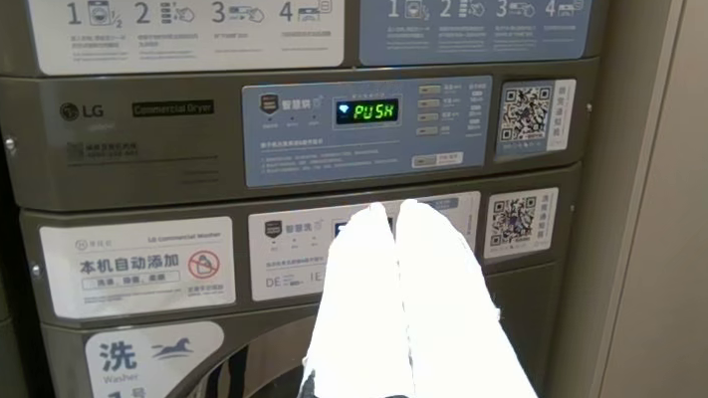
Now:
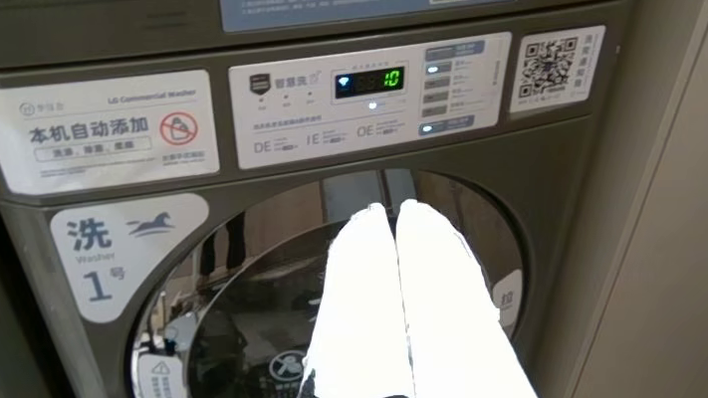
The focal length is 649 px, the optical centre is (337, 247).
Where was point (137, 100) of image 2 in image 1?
[172, 240]
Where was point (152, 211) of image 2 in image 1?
[175, 336]
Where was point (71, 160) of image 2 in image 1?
[111, 289]
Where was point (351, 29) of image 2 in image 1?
[348, 186]
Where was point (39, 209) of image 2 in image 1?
[78, 331]
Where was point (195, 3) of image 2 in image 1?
[225, 164]
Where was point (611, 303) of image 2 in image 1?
out of view
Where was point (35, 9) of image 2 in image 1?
[100, 166]
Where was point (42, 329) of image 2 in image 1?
out of view
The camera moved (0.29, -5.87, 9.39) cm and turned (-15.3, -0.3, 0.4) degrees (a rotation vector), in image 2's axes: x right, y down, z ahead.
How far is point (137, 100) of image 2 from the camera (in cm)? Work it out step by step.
Match in image 1: (172, 240)
Lens distortion: small
Corrected for the turn = (172, 240) rotated by (15.3, 0.3, -0.4) degrees = (169, 63)
Shift in y = 63 - 100 = -37 px
Pixels from centre = 63 - 247 = -184 px
Depth = (focal length * move down - pixels from centre * move ahead) / shift = (649 * (-5.87) - (-184) * 9.39) / (-37) = (-3809.63 - (-1727.76)) / (-37) = -2081.87 / (-37) = 56.3 cm
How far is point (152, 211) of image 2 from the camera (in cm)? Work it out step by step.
Match in image 1: (175, 336)
Lens distortion: small
Corrected for the turn = (175, 336) rotated by (15.3, 0.3, -0.4) degrees = (179, 163)
Shift in y = 163 - 211 = -48 px
Pixels from centre = 163 - 247 = -84 px
Depth = (focal length * move down - pixels from centre * move ahead) / shift = (649 * (-5.87) - (-84) * 9.39) / (-48) = (-3809.63 - (-788.76)) / (-48) = -3020.87 / (-48) = 62.9 cm
